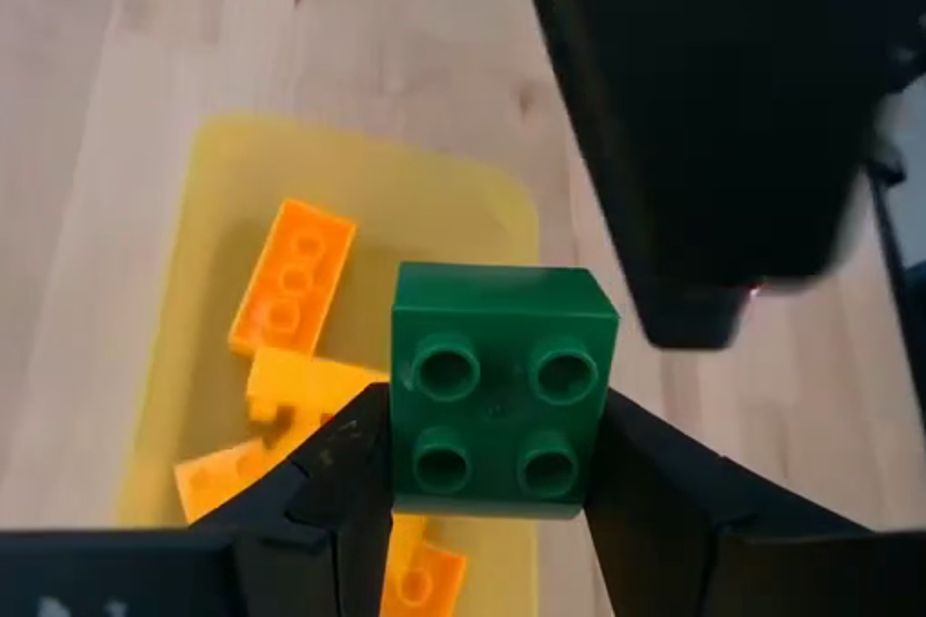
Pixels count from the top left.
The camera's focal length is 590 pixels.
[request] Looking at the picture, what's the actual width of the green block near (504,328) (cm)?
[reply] 3.1 centimetres
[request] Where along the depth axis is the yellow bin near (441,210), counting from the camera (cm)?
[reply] 24.4 centimetres
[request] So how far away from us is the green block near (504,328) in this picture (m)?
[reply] 0.082 metres
